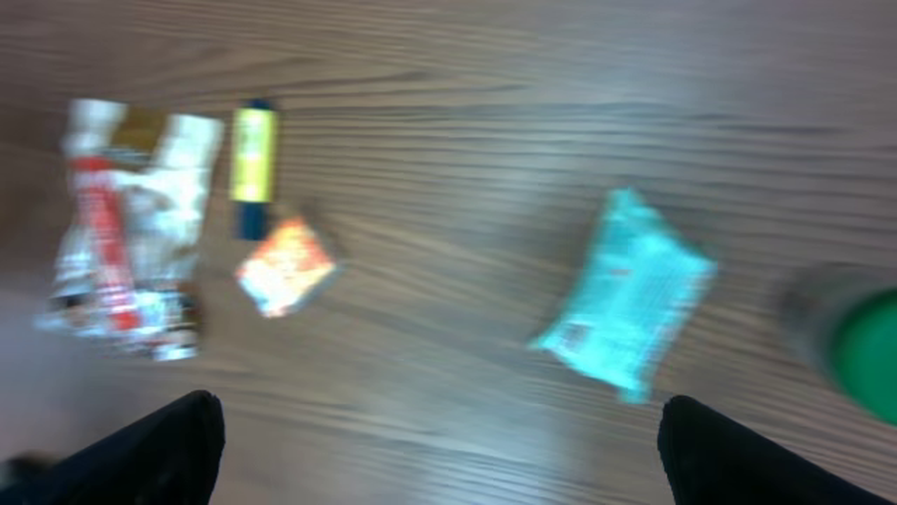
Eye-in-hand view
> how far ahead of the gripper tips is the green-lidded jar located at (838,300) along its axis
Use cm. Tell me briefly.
14.1 centimeters in the pointing direction.
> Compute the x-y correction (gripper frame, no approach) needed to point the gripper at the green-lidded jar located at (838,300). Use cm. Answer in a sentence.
It's 21.4 centimeters right and 5.5 centimeters down.
